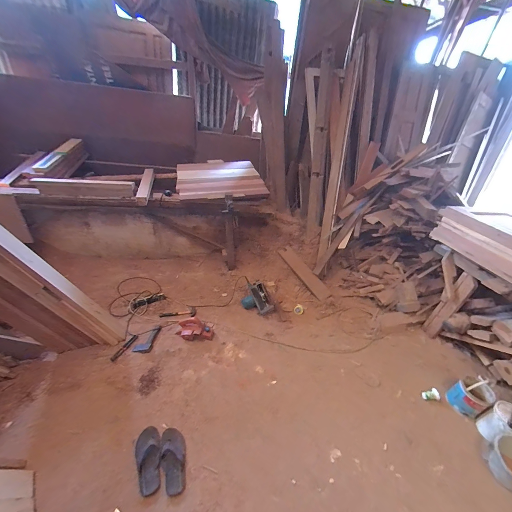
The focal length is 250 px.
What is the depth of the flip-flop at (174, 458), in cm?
122.7
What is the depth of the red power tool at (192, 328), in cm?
178.6
